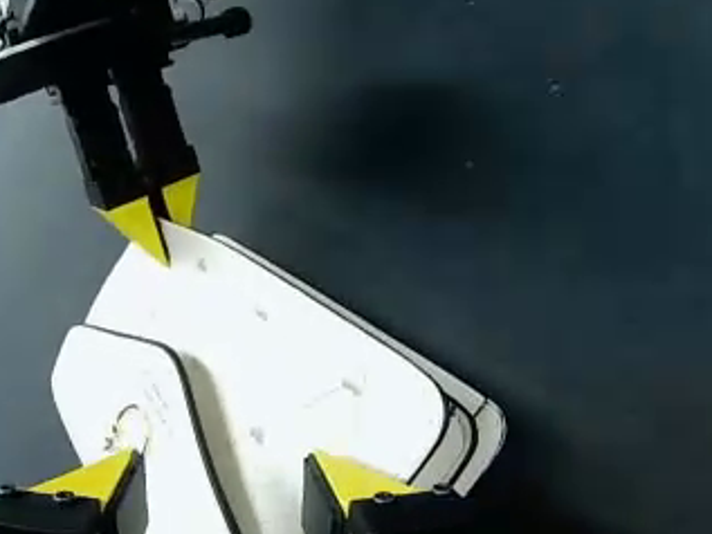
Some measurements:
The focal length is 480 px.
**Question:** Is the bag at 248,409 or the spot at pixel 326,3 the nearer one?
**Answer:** The bag at 248,409

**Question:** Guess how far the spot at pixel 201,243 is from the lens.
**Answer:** 19.3cm

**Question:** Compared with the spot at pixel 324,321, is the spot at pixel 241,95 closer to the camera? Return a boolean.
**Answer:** False

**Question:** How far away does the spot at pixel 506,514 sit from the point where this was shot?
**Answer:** 14.5cm

